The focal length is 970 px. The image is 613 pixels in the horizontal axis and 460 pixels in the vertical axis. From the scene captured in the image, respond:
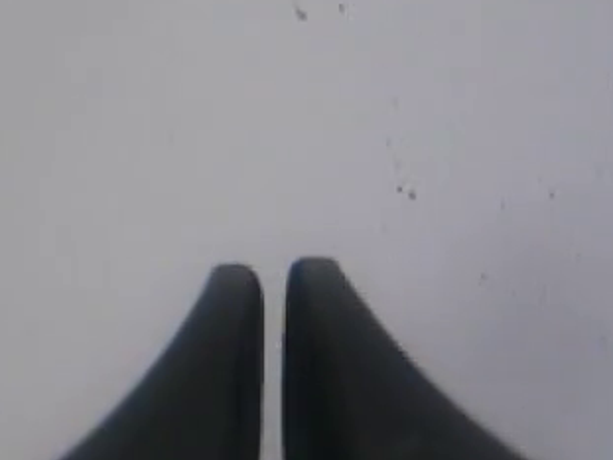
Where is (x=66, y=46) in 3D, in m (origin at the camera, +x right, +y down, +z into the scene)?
(-0.164, -0.124, 0.646)

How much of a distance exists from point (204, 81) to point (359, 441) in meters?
0.590

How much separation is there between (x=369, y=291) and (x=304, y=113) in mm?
130

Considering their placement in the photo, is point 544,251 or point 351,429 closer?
point 351,429

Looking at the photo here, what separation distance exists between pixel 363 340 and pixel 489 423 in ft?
2.044

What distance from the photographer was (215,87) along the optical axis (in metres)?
0.652

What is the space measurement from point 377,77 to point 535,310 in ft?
0.634

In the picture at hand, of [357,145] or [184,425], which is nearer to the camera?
[184,425]

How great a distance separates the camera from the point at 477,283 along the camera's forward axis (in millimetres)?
681

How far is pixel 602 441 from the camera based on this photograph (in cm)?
70.1

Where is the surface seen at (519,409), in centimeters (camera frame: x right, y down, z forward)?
(14.6, 12.2, 69.6)

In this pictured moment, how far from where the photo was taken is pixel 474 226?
0.675 metres

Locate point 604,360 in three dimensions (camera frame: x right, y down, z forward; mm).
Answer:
(203, 87, 691)

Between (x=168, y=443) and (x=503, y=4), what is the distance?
0.612 metres

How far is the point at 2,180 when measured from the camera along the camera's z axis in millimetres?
657

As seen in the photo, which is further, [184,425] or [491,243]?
[491,243]

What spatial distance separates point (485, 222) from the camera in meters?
0.674

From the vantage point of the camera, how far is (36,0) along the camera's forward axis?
2.105 ft

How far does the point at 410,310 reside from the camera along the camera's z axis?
0.683 meters

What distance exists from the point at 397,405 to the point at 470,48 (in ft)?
1.947

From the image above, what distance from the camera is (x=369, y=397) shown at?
0.085 metres
